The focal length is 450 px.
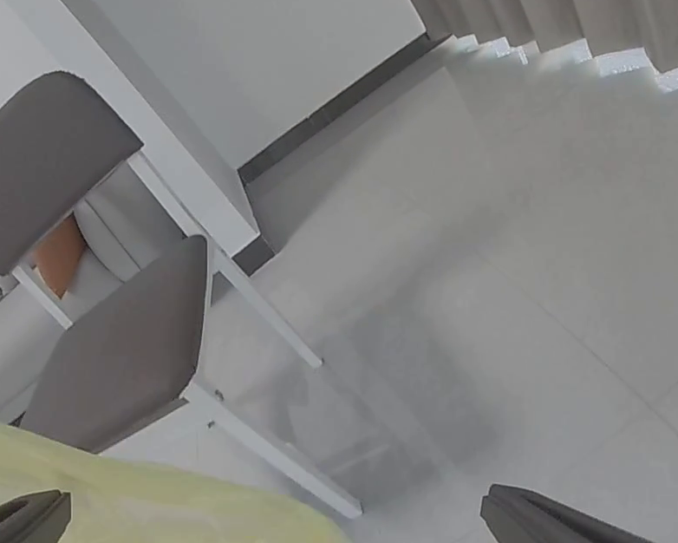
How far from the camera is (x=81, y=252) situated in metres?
1.237

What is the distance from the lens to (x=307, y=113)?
1.992 m

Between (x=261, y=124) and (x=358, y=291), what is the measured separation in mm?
1161

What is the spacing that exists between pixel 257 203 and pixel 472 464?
1438 mm

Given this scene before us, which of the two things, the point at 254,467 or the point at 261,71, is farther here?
the point at 261,71

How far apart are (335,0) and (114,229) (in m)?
1.373

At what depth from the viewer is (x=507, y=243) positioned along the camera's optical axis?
967mm

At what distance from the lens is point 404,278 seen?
106.7 cm

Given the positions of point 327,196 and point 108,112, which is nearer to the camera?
point 108,112

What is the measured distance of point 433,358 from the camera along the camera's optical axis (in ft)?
2.830

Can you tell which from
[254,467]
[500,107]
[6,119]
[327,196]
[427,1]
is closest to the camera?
[6,119]

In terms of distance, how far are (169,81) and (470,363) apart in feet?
5.403

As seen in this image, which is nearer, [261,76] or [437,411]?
[437,411]

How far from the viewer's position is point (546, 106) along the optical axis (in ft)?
4.050

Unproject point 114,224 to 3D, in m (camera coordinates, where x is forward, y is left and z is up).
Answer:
(1.201, 0.649, 0.140)

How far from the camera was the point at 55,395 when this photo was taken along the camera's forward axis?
1.902 feet

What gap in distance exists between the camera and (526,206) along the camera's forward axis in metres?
1.011

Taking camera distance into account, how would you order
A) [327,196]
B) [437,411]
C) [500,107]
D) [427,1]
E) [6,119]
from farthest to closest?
[427,1]
[327,196]
[500,107]
[437,411]
[6,119]

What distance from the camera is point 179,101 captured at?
70.43 inches

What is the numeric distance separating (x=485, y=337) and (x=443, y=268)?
23.3cm

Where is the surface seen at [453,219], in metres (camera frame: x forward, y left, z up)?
(1.117, -0.285, 0.128)

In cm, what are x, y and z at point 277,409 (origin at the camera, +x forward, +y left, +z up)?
(97.9, 13.5, -31.1)

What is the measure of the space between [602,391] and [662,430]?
11.2 cm
